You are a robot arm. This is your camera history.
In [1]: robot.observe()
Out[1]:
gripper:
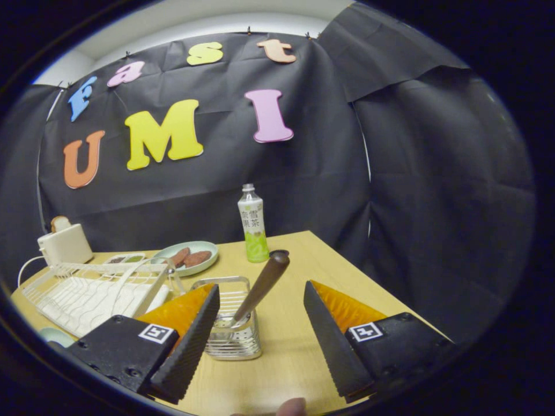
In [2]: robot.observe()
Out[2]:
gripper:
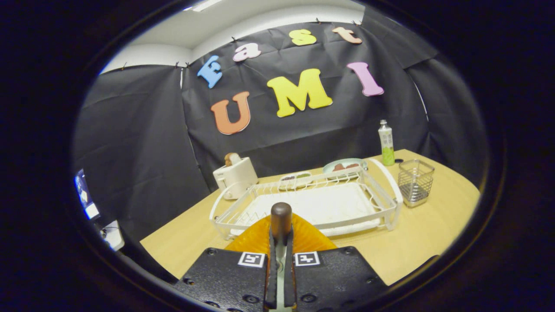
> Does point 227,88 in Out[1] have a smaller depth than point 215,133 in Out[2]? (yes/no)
Yes.
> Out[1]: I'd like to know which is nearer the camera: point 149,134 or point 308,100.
Point 149,134.
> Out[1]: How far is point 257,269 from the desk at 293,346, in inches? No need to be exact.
10 inches.
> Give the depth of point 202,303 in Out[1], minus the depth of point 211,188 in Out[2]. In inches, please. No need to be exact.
-36 inches.
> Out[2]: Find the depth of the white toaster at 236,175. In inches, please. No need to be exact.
22 inches.
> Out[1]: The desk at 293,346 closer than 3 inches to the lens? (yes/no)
No.
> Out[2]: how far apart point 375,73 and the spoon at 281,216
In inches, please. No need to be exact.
43 inches.
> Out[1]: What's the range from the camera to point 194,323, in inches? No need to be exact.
3 inches.
